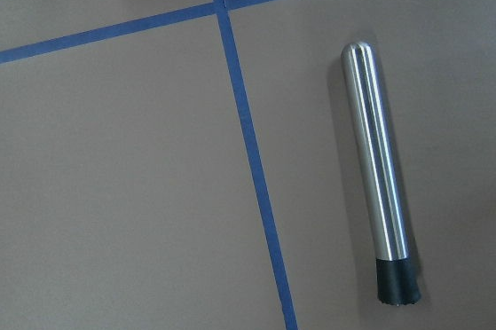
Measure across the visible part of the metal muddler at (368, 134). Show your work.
True span ≈ 21.0 cm
Edge pixels: (352, 43), (400, 303)
Span in pixels = √((400 - 352)² + (303 - 43)²) = 264 px
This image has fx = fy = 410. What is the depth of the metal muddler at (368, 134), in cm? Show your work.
Depth = focal length × true span / span in pixels = 410 × 21.0 / 264 = 32.6 cm
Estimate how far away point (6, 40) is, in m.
0.343
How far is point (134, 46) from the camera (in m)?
0.342
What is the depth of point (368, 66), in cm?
32.5
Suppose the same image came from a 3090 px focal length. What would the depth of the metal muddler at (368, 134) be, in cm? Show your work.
Depth = focal length × true span / span in pixels = 3090 × 21.0 / 264 = 245.8 cm
